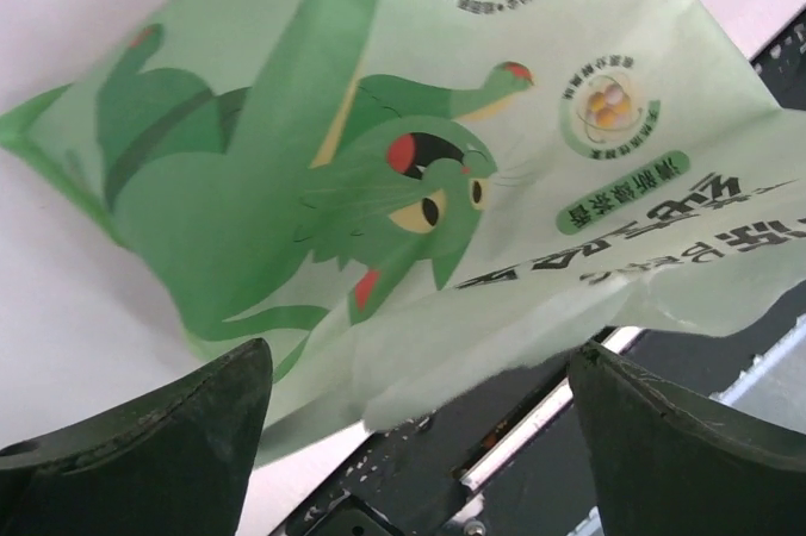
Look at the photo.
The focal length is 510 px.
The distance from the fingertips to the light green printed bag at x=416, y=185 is ten centimetres.
